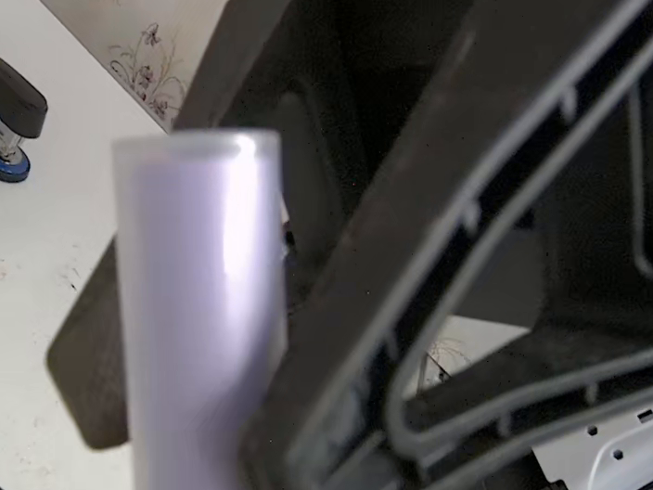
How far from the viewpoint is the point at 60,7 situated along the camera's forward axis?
29.56 inches

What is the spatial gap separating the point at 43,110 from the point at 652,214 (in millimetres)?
424

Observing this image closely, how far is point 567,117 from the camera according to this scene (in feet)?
0.239

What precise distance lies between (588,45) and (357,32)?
0.055 m

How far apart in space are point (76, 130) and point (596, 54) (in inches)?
21.49

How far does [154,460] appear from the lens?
0.057 m

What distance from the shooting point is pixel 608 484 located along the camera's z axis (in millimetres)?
409

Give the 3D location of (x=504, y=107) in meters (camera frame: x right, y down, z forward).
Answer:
(0.018, -0.013, 0.070)

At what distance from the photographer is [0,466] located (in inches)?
12.06

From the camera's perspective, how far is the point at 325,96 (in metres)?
0.117

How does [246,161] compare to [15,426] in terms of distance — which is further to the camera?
[15,426]

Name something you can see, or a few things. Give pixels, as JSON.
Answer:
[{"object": "lilac lipstick", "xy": [205, 374]}]

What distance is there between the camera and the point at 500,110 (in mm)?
70

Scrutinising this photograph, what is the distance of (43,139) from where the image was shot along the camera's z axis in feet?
1.657

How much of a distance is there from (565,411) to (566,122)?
0.117 feet

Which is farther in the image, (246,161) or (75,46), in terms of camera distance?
(75,46)

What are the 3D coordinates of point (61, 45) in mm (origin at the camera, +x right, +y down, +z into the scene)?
(-274, -192, 622)
